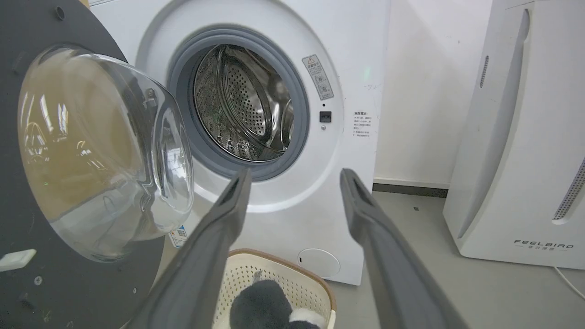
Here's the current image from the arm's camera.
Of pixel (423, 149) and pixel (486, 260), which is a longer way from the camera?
pixel (423, 149)
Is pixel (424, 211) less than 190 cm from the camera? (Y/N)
Y.
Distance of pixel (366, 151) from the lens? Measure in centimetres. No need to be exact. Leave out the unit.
42
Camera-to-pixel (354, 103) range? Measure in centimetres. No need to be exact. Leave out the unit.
39
